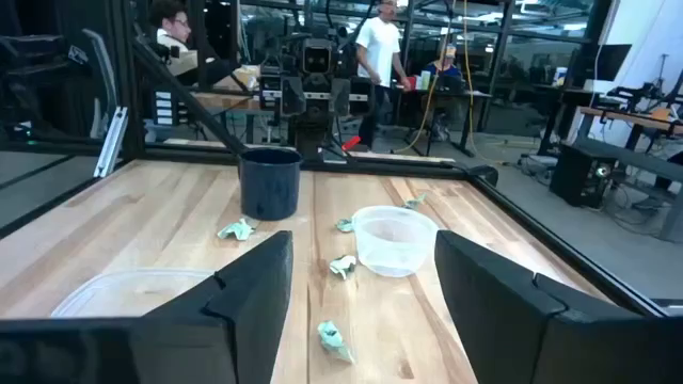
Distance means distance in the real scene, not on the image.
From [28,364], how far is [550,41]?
4628 mm

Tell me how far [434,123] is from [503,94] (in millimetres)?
980

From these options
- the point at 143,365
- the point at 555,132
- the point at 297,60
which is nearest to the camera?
the point at 143,365

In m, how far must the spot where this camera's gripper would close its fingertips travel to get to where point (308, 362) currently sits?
0.231

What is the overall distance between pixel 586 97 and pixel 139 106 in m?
3.489

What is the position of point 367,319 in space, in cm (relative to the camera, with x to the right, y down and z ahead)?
(2.8, 12.9, 34.8)

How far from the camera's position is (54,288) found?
345mm

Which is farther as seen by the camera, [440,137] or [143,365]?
[440,137]

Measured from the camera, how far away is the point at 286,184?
1.661ft

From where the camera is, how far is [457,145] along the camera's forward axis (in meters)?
3.932

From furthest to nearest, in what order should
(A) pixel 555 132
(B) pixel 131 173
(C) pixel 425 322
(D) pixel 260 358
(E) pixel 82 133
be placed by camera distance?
(A) pixel 555 132
(E) pixel 82 133
(B) pixel 131 173
(C) pixel 425 322
(D) pixel 260 358

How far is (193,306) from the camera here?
0.063m

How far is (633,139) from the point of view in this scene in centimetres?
266.8

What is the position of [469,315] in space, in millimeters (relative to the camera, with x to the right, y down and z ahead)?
(32, 31, 86)

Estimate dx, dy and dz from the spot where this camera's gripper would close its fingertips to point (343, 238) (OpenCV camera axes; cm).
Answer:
(-0.5, 4.9, 38.1)

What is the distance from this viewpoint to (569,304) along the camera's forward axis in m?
0.061

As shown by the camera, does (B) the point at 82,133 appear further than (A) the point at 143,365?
Yes

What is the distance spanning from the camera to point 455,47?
368.4cm

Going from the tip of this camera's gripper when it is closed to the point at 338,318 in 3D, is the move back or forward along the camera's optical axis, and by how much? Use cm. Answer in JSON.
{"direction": "forward", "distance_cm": 23.7}

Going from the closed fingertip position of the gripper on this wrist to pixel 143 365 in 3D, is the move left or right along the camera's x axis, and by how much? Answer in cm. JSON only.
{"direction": "left", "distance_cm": 3.3}

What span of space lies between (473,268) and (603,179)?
3.407m

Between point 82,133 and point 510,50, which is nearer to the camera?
point 82,133

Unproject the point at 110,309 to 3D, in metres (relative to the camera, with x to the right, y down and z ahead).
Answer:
(-0.216, 0.113, 0.327)

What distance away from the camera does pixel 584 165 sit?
2810mm

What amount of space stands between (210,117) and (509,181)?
10.581 ft

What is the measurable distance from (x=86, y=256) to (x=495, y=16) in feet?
13.949

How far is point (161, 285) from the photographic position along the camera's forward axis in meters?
0.365
